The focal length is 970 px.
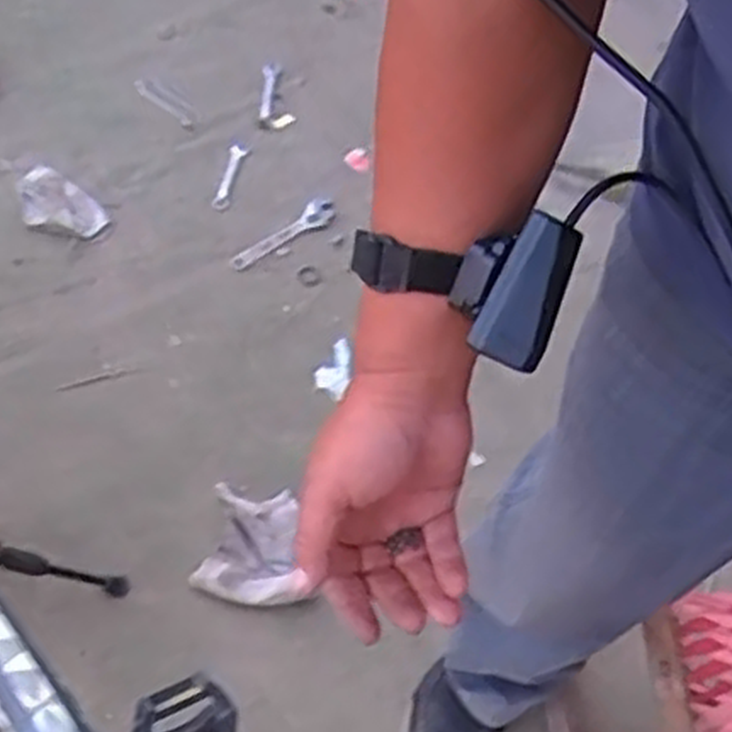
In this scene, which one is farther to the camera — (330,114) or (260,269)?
(330,114)

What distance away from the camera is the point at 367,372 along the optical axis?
471 millimetres

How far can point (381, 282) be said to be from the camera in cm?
46.0

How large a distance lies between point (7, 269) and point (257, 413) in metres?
0.397

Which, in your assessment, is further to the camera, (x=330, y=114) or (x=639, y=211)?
(x=330, y=114)

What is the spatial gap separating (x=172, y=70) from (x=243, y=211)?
28.5cm

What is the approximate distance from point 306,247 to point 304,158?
0.167 metres

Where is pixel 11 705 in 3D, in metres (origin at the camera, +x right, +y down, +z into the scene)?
(-0.183, 0.175, 0.484)

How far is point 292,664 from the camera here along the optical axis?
3.453 feet

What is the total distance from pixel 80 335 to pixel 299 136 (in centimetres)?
47.1

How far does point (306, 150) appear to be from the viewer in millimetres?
1495

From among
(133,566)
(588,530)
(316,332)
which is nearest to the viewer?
(588,530)

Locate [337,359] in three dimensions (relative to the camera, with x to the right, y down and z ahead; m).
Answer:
(-0.040, -0.009, 1.317)

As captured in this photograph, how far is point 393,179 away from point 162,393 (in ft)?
2.983

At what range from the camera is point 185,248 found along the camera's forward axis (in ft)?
4.563

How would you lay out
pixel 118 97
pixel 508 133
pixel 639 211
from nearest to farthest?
pixel 508 133, pixel 639 211, pixel 118 97

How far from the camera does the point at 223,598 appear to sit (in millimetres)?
1140

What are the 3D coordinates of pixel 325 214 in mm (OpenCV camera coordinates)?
(-62, -224, 1444)

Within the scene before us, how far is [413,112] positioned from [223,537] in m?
0.819

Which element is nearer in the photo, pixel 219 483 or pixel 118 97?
pixel 219 483

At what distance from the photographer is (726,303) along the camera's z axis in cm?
46.7

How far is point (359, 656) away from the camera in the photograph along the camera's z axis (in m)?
1.065

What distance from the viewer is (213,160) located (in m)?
1.469
